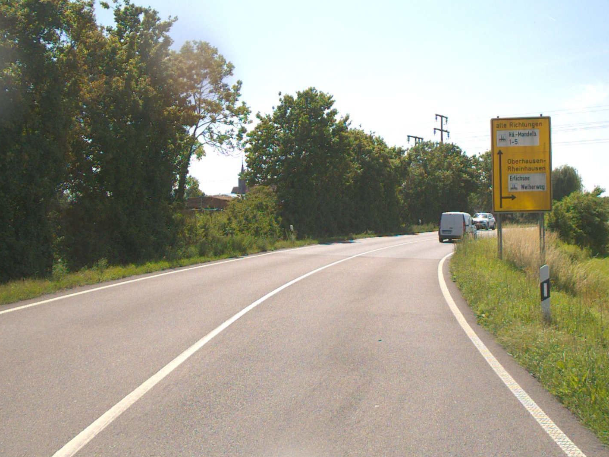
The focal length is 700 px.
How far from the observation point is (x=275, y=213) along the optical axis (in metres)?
38.1

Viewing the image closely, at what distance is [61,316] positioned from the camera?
413 inches

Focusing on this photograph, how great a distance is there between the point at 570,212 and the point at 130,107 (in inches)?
1323

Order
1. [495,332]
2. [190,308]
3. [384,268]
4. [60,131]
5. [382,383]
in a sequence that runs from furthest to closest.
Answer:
[384,268]
[60,131]
[190,308]
[495,332]
[382,383]

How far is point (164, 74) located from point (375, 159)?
31.2 metres

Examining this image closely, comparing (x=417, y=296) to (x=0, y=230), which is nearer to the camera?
(x=417, y=296)

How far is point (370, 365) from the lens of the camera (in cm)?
734

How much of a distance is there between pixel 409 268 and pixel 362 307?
10043mm

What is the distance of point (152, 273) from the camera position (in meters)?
17.8

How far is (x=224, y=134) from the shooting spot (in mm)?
30421

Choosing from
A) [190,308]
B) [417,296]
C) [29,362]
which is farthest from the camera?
[417,296]

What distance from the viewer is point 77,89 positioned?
1823cm

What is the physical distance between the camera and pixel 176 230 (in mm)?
26734

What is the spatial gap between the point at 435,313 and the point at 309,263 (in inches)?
464

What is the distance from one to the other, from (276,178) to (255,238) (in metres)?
14.9

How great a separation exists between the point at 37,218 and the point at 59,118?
2377 mm

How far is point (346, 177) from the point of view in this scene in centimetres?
4763

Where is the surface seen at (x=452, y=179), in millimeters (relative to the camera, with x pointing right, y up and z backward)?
(15261, 4858, -71508)

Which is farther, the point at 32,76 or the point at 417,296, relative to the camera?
the point at 32,76

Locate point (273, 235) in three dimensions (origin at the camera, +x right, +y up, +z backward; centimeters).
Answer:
(-138, -32, -3103)

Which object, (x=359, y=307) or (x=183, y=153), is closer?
(x=359, y=307)

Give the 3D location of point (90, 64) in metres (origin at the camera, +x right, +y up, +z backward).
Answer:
(-6.43, 4.68, -21.02)

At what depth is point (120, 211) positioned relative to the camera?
2183cm
